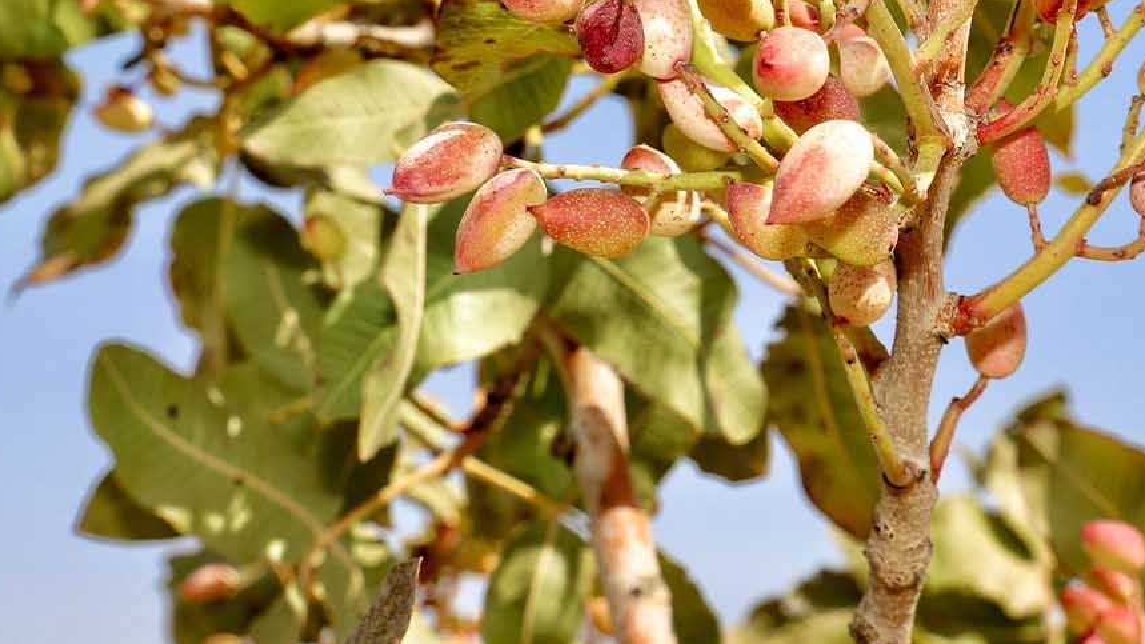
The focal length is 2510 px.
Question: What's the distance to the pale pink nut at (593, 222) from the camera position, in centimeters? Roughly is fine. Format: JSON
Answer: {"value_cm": 42}

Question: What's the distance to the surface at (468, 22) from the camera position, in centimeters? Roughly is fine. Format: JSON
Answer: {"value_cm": 48}

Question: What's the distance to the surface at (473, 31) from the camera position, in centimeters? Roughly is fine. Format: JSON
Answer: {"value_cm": 48}

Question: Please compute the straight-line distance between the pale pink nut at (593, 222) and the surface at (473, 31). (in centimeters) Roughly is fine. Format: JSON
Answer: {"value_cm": 8}

